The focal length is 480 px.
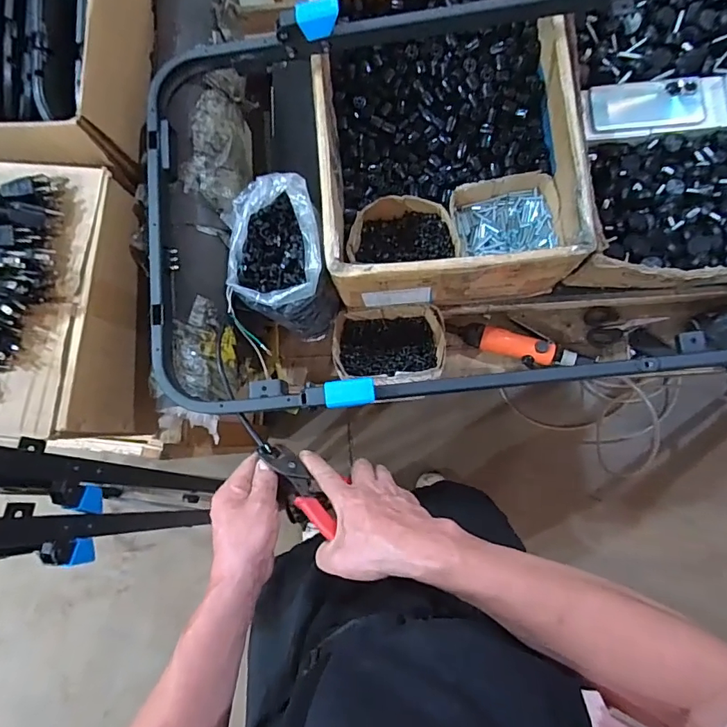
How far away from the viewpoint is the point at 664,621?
0.348m

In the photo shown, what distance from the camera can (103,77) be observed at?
62.4cm

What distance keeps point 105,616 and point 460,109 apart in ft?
5.480

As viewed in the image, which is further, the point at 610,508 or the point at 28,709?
the point at 28,709

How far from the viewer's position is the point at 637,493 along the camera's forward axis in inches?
58.31

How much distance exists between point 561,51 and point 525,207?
8.12 inches

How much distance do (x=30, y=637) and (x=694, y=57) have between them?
7.139 feet

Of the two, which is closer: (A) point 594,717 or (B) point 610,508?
(A) point 594,717

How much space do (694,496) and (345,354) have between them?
1221 millimetres

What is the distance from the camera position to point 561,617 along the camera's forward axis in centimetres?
38.1

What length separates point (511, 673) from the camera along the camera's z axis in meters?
0.346

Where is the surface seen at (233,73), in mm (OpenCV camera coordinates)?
(-189, -423, 703)

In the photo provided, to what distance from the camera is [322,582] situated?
61.4 cm

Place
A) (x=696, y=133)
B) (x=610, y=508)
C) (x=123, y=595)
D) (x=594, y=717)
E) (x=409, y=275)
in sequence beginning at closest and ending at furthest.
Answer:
(x=594, y=717) < (x=409, y=275) < (x=696, y=133) < (x=610, y=508) < (x=123, y=595)

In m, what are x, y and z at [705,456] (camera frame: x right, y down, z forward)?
(0.978, 0.265, 1.380)

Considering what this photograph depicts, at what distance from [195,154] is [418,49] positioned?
0.412 m

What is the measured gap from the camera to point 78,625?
1.495 m

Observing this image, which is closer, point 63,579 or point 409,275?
point 409,275

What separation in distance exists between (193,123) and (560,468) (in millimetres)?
1276

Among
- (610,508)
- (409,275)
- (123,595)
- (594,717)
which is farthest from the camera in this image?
(123,595)

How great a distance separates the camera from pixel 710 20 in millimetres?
741

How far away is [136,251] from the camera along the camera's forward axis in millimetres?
667

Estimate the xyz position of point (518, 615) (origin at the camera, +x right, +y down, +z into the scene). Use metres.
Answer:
(0.127, 0.207, 0.397)
